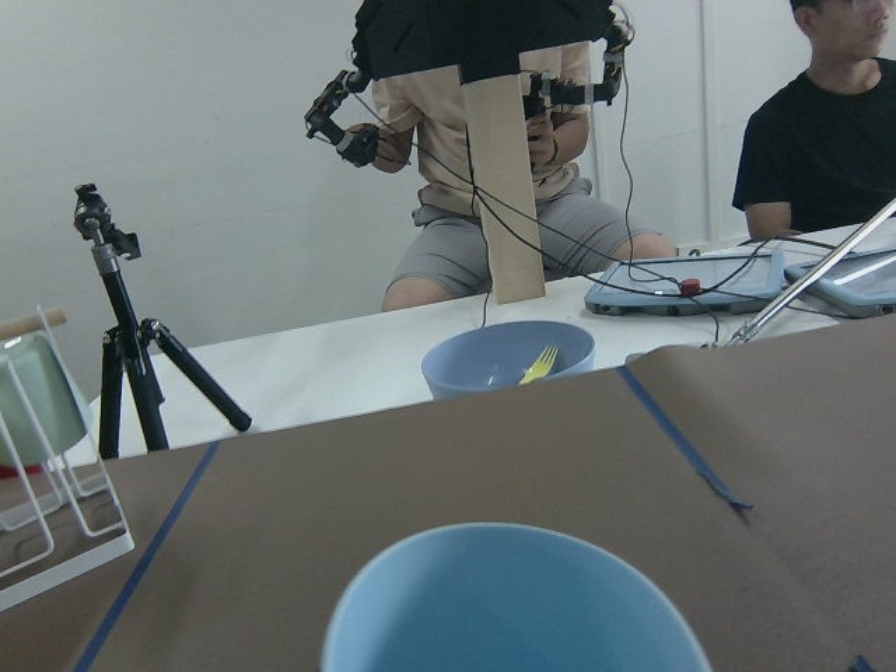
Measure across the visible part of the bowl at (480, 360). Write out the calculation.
Actual size ≈ 19.5 cm
Edges: (423, 371), (592, 338)
Apparent size = √((592 − 423)² + (371 − 338)²) = 172 px
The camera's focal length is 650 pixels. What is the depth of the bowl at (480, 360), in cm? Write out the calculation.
Depth = focal length × actual size ÷ apparent size = 650 × 19.5 ÷ 172 = 73.7 cm
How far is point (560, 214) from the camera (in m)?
1.499
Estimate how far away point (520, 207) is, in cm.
116.4
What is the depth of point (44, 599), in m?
0.441
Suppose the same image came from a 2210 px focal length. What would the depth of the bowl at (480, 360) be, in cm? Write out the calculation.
Depth = focal length × actual size ÷ apparent size = 2210 × 19.5 ÷ 172 = 250.6 cm
